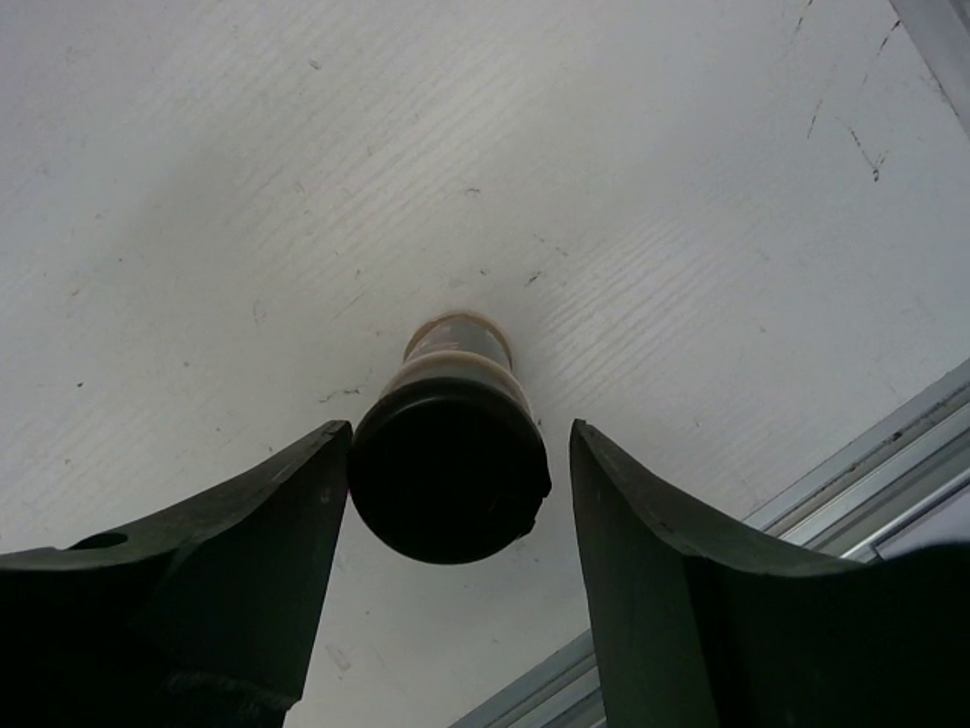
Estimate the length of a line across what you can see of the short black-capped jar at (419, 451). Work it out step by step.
Physical size ≈ 3.9 cm
Edges: (349, 477), (532, 412)
Size in the image = √((532 - 349)² + (477 - 412)²) = 194 px
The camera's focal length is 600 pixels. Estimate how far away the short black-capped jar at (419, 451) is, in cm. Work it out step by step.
Depth = focal length × physical size / size in the image = 600 × 3.9 / 194 = 12.1 cm
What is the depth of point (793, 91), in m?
0.199
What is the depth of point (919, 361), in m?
0.222
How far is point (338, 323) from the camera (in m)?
0.215
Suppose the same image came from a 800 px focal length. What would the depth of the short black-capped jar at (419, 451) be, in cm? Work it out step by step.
Depth = focal length × physical size / size in the image = 800 × 3.9 / 194 = 16.1 cm
